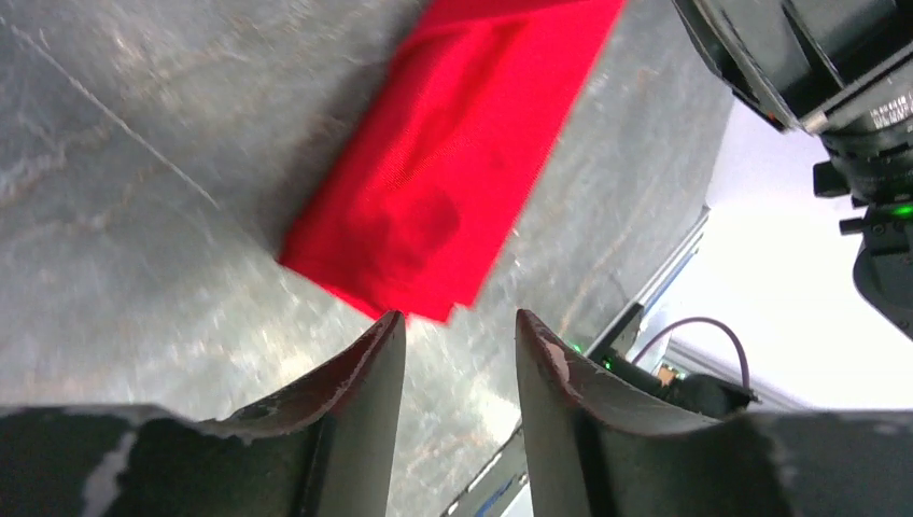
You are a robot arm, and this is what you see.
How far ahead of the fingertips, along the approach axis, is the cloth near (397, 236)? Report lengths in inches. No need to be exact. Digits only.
1

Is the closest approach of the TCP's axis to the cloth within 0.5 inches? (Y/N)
N

